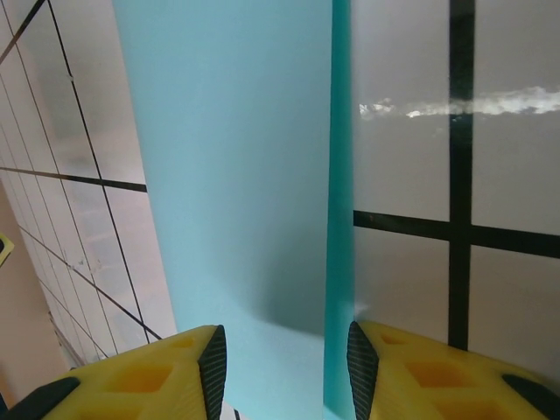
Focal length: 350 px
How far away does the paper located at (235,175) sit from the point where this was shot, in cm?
Around 10.7 cm.

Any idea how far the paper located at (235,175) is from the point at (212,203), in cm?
Around 1.9 cm.

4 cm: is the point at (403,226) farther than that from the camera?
Yes.

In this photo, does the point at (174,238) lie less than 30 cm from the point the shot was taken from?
Yes.

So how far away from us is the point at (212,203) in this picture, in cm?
Around 12.1 cm.

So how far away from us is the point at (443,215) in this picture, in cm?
Around 6.7 cm.

